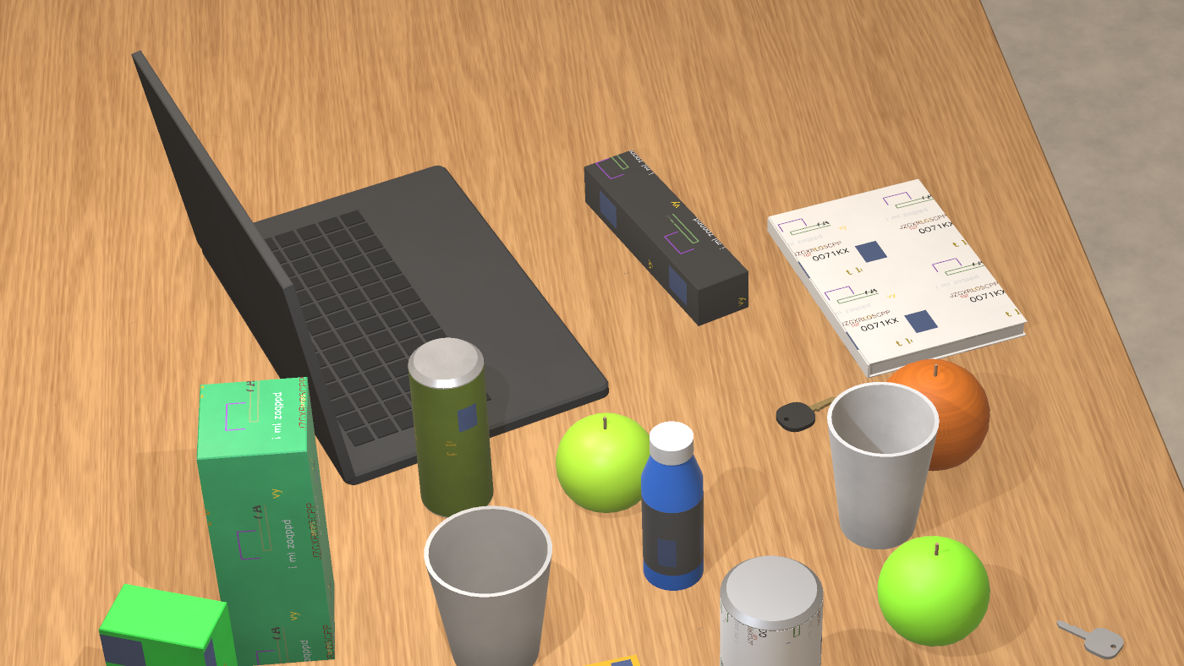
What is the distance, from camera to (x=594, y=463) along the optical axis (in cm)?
191.8

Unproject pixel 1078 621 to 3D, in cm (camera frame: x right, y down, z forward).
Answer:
(33.5, 19.9, 186.7)

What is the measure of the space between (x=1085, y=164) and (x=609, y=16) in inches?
56.83

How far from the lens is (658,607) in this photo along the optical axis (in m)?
1.889

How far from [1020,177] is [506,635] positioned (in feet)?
2.271

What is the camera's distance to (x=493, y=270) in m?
2.159

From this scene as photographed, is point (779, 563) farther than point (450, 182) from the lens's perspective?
No

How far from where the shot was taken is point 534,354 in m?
2.080

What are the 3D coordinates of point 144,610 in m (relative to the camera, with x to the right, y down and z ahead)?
(-0.292, 0.181, 1.765)

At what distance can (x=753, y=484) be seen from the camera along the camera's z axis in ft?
6.497

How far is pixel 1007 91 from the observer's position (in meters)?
2.343

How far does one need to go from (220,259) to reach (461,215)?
0.214 m

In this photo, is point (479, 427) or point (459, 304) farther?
point (459, 304)

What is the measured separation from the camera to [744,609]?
1.717 m

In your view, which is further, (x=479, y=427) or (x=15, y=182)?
(x=15, y=182)

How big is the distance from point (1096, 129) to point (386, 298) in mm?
1887

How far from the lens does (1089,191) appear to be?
3684 mm
